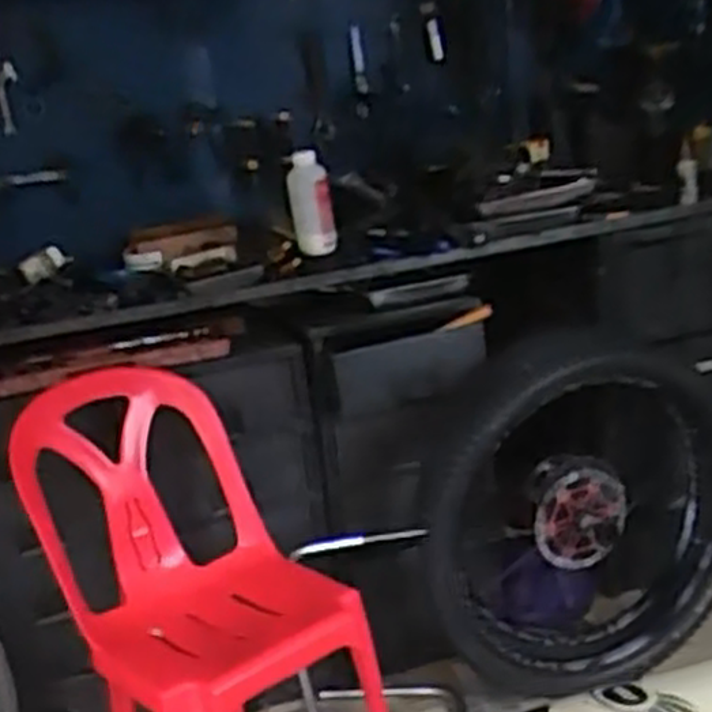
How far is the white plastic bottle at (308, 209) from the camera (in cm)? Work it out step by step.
Edge pixels: (301, 149), (319, 257)
True size: about 19.8 cm
Apparent size = sqrt((319 - 301)^2 + (257 - 149)^2) = 109 px
Focal length: about 1050 px
Depth = focal length * true size / apparent size = 1050 * 19.8 / 109 = 190.7 cm
